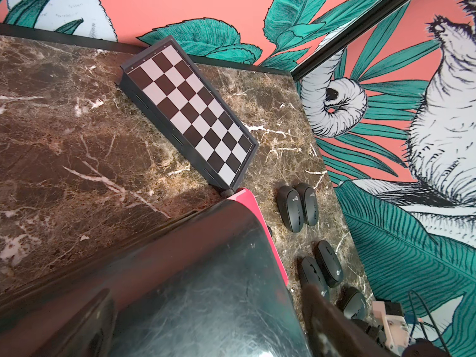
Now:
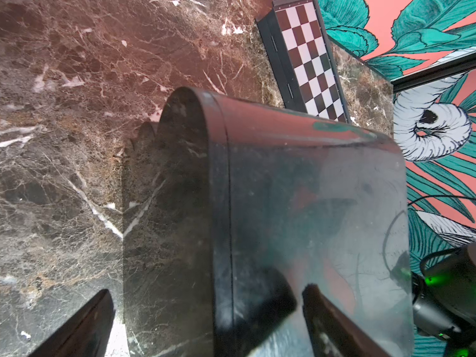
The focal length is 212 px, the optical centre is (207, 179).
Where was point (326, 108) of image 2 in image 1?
[221, 140]
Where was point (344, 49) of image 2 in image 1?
[231, 66]
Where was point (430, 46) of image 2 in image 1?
[306, 36]
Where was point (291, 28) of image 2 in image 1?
[153, 81]
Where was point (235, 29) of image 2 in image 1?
[93, 103]
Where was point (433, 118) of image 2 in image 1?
[335, 94]
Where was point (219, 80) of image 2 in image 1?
[89, 166]
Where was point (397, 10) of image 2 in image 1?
[261, 21]
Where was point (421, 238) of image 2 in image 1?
[364, 204]
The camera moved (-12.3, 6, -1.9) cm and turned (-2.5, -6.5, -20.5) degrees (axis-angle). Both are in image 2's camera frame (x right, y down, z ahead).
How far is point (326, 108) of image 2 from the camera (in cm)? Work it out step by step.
Match in image 1: (221, 140)
Lens distortion: small
Corrected for the turn = (221, 140) rotated by (2.5, 6.5, 20.5) degrees = (260, 142)
Parallax in x = 260 - 326 = -66 px
Pixels from centre = 260 - 207 = 53 px
Depth = (focal length × move right - pixels from centre × move ahead) / parallax = (212 × (-12.3) - 53 × (-1.9)) / (-66) = (-2607.6 - (-100.7)) / (-66) = -2506.9 / (-66) = 38.0 cm
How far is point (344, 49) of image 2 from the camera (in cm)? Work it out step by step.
Match in image 1: (231, 66)
Lens distortion: small, but non-square pixels can throw off triangulation
Depth by eye ≈ 49.4 cm
